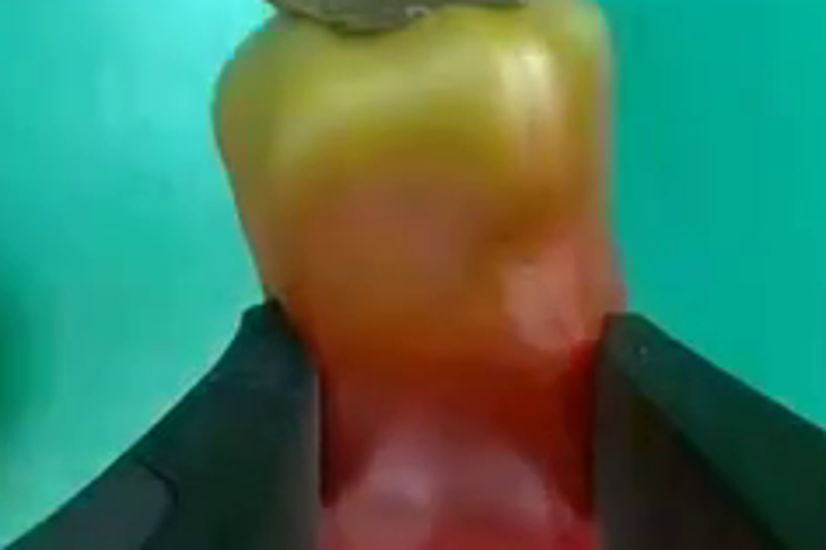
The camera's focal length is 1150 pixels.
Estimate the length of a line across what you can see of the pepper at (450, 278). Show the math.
True size ≈ 3.0 cm
Edge pixels: (272, 290), (614, 268)
Size in pixels = √((614 − 272)² + (290 − 268)²) = 343 px
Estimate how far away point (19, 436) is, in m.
0.223
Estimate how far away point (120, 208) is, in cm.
21.8
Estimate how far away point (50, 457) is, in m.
0.223
